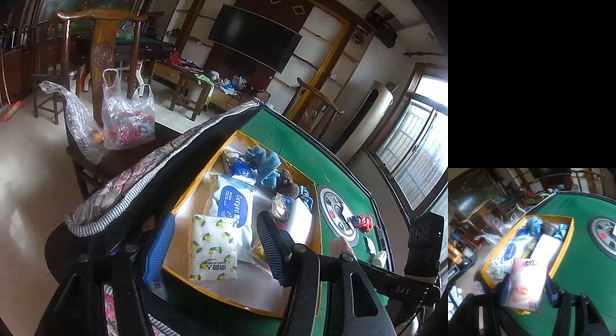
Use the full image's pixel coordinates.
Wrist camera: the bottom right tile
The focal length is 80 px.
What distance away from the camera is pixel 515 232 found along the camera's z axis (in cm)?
32.2

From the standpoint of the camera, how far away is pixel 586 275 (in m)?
0.153

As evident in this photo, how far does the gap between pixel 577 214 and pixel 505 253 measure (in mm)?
350

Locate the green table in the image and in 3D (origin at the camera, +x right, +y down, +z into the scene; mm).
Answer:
[584, 271], at (129, 46, 162)

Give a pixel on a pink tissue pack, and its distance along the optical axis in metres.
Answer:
(527,284), 0.097 metres

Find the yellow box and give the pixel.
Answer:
(561, 253)

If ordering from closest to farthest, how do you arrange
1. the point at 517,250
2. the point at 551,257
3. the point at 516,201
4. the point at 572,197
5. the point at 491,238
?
the point at 551,257 < the point at 517,250 < the point at 572,197 < the point at 491,238 < the point at 516,201

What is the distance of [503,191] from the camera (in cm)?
243.3

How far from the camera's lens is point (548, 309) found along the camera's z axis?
142mm

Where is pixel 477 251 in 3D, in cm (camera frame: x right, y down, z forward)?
(-174.2, -3.4, 212.7)

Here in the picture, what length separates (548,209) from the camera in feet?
1.284

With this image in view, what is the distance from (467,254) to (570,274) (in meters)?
2.833

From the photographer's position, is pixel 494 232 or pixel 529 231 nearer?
pixel 529 231

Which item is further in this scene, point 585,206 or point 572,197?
point 572,197

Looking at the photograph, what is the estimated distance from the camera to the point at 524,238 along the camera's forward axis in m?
0.275

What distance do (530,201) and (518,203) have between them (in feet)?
1.726

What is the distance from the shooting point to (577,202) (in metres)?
0.351

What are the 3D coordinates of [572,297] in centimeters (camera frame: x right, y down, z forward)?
(4.5, 4.9, 6.8)

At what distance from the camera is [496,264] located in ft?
0.745

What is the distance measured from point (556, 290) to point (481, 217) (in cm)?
86.0
